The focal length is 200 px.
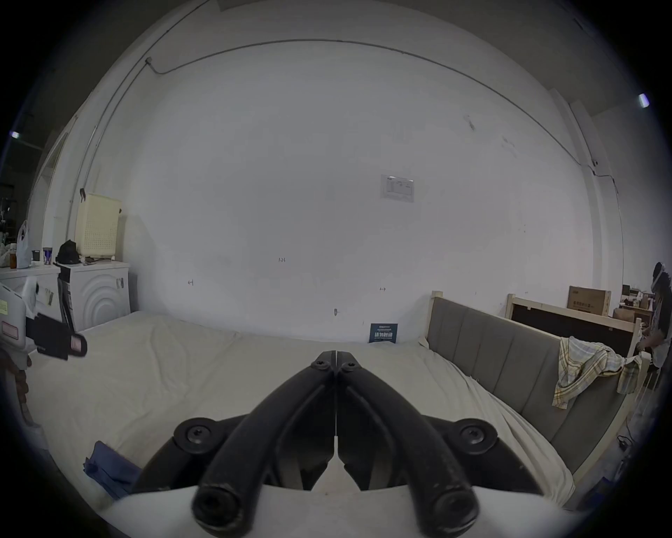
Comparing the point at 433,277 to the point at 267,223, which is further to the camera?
the point at 433,277

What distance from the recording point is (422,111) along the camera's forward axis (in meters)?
1.145

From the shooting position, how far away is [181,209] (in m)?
1.082

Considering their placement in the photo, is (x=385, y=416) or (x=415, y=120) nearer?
(x=385, y=416)

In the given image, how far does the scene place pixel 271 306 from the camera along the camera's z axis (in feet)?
3.745

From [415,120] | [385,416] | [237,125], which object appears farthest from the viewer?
[415,120]

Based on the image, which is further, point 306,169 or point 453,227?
point 453,227

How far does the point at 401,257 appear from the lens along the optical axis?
1.179 m

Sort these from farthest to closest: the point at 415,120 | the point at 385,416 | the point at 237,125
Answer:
1. the point at 415,120
2. the point at 237,125
3. the point at 385,416

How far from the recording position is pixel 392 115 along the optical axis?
113.3 centimetres

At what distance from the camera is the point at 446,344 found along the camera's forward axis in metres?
0.872

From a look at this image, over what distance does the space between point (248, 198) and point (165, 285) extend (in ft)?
2.922

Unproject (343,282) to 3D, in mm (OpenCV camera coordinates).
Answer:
(47, 75, 1164)

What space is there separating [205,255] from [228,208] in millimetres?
334

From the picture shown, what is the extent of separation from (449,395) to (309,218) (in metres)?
1.115

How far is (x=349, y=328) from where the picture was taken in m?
1.175

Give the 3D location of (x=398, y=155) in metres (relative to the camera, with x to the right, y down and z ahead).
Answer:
(0.419, -0.764, 1.152)

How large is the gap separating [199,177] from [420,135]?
160.8cm

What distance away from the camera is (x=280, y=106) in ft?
3.544

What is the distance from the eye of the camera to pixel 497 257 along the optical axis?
122.6 cm

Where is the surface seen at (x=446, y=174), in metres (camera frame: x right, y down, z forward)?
(0.789, -0.677, 1.178)

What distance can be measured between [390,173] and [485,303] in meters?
1.179

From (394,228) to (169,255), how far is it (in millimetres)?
1545
